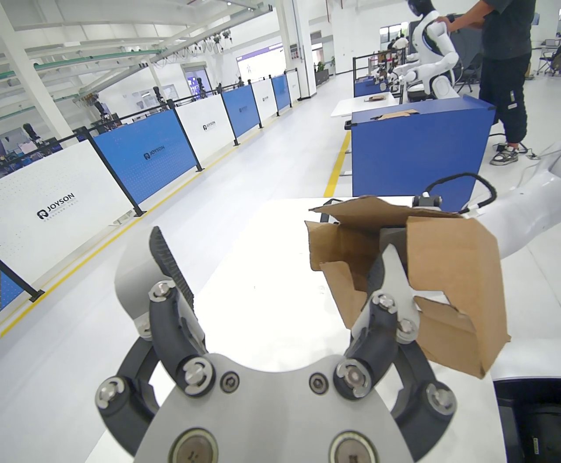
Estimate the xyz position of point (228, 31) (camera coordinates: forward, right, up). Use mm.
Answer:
(5570, -1243, 5772)

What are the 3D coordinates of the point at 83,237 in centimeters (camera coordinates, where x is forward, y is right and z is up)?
(228.5, -214.4, -1.1)

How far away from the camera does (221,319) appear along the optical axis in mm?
477

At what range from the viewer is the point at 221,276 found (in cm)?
58.7

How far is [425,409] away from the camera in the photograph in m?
0.059

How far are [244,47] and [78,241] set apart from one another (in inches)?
265.29

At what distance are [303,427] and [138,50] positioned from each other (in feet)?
24.996

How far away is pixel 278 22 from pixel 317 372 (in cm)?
797.3

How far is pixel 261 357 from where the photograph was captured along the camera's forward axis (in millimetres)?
391

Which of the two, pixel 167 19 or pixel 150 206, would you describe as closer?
pixel 150 206

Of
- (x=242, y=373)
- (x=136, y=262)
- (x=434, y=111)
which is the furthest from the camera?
(x=434, y=111)

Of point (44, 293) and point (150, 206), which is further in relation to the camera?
point (150, 206)

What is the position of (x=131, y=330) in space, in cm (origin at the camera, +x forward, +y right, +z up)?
(134.7, -93.4, -61.8)

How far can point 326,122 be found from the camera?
4397 millimetres

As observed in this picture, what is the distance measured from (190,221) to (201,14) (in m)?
7.157

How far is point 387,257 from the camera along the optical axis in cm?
10.8

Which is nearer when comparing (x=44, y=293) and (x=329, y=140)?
(x=44, y=293)

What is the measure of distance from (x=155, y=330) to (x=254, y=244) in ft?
1.939

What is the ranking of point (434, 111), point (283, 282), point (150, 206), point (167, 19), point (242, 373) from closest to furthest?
point (242, 373), point (283, 282), point (434, 111), point (150, 206), point (167, 19)

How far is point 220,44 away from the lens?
5683 millimetres

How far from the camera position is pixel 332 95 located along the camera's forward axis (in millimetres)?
5806

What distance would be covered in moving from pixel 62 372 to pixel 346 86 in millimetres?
7900

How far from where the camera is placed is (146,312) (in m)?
0.083
